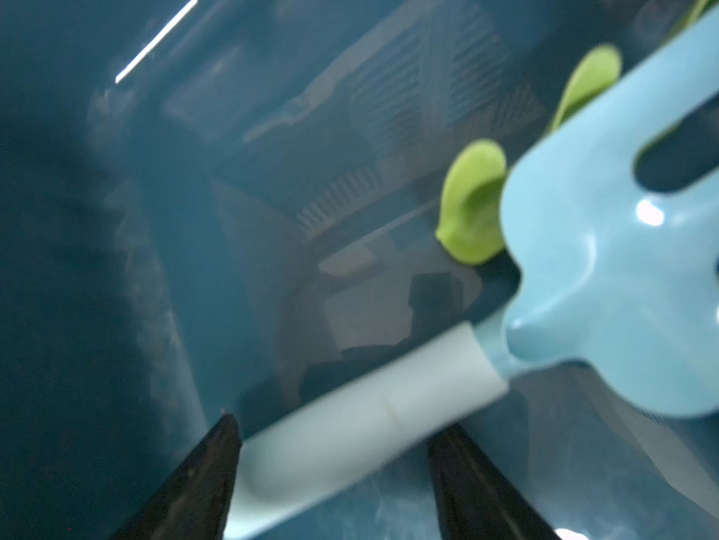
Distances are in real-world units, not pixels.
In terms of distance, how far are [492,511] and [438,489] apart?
0.03 metres

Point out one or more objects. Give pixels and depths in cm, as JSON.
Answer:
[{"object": "storage box", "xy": [49, 280], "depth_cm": 10.9}, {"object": "hand rake", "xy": [600, 290], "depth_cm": 7.4}]

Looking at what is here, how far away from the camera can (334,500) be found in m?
0.11

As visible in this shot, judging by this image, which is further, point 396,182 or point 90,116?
point 90,116

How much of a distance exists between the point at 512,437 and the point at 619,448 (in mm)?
26

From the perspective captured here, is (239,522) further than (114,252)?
No

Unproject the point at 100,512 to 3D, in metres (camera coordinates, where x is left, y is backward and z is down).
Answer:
(0.086, -0.093, 0.074)

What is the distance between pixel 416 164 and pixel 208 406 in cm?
12.1

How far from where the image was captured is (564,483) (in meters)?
0.09

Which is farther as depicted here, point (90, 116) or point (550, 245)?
point (90, 116)

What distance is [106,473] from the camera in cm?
9.9

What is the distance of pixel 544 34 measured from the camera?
0.317 feet

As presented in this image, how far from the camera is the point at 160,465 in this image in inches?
4.46

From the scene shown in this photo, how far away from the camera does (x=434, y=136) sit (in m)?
0.10

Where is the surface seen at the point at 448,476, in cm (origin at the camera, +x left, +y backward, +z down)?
(-2.5, -8.8, 5.4)

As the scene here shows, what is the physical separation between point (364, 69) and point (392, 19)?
0.02m

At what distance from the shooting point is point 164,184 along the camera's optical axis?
0.431 ft

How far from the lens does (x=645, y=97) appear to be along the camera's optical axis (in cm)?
6.5
